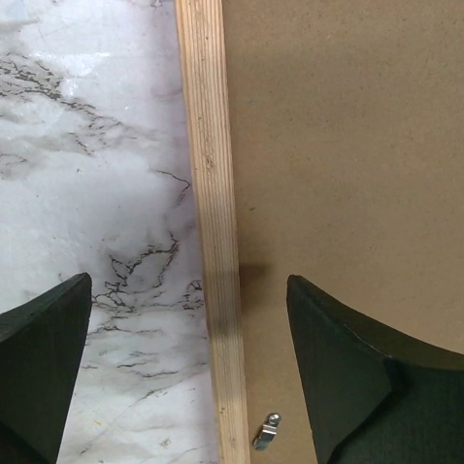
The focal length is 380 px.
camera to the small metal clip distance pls 19 cm.
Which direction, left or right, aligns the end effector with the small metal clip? Right.
